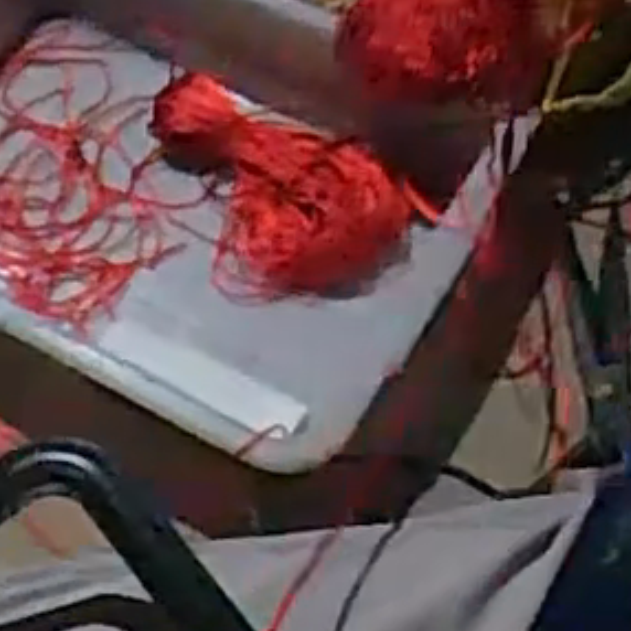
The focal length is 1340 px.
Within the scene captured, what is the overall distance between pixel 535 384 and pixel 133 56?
37.7 centimetres

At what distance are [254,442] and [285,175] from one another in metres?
0.220

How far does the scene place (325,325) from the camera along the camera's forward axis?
87.4 cm

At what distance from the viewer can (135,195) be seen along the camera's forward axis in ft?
3.054

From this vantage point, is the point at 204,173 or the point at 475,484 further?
the point at 204,173

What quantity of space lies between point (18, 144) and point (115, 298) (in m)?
0.150

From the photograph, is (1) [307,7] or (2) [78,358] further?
(1) [307,7]

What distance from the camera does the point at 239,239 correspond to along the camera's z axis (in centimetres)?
90.5

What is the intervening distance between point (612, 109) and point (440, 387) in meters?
0.221

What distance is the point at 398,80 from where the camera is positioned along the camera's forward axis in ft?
2.880

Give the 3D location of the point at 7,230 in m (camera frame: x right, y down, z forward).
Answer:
(-0.213, -0.059, 0.912)

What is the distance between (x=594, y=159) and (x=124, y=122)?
1.079ft

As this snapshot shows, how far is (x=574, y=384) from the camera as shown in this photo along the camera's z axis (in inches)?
34.74

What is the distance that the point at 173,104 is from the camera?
936 millimetres

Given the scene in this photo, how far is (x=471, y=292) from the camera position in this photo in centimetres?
90.8

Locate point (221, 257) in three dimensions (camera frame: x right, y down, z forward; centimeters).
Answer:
(-6.4, -4.0, 90.5)

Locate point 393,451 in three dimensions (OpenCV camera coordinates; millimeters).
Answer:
(48, 85, 845)

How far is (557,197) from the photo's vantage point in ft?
3.036

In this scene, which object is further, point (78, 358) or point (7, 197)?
point (7, 197)

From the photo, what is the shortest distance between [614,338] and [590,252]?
0.062m

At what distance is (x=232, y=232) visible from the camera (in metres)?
0.908
